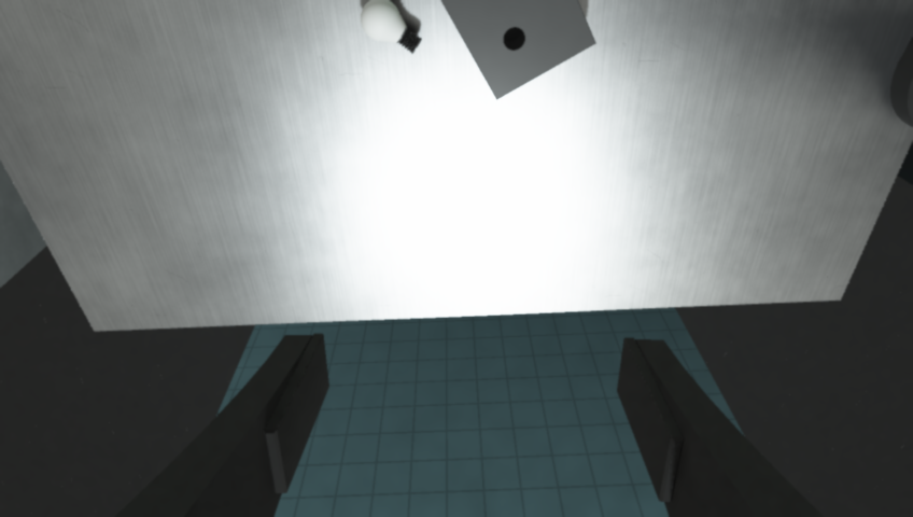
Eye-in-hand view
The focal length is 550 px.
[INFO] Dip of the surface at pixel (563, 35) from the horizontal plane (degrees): 0 deg
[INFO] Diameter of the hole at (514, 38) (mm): 13 millimetres
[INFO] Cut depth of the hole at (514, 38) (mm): 23 millimetres
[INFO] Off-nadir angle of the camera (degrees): 34 deg
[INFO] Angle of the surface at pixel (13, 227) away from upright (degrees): 0 deg
